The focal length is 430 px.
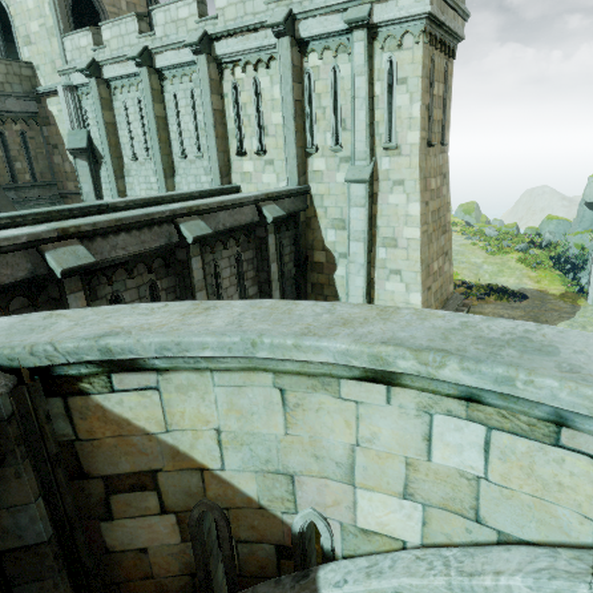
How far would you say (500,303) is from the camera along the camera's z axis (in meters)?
31.5

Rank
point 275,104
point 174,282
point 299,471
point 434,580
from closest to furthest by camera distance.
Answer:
point 434,580, point 299,471, point 174,282, point 275,104

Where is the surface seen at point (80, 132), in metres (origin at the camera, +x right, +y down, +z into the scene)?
(-10.37, -7.91, 21.14)

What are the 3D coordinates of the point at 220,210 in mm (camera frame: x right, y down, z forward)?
(-2065, -2342, 11787)

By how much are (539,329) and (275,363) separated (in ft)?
6.09

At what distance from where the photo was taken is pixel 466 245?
45.2m

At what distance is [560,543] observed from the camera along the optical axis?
260 centimetres

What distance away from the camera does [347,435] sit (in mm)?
3207

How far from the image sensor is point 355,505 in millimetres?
3394

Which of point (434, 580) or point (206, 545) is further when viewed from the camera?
point (206, 545)

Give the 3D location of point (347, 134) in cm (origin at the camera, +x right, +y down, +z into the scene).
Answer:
(172, -534, 1406)

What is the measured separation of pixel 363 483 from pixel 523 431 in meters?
1.31

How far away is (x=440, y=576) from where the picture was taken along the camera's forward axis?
2697mm

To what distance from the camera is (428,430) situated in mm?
2893

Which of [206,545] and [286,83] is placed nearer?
[206,545]

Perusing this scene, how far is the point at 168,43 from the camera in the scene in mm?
16540

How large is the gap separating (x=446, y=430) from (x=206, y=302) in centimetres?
223

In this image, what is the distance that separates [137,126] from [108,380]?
18778 mm

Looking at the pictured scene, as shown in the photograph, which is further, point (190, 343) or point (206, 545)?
point (206, 545)

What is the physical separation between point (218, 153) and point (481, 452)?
16.0 metres

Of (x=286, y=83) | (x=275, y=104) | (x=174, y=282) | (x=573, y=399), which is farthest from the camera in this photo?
(x=275, y=104)

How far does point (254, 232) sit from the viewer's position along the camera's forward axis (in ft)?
44.6

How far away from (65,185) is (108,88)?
640 centimetres
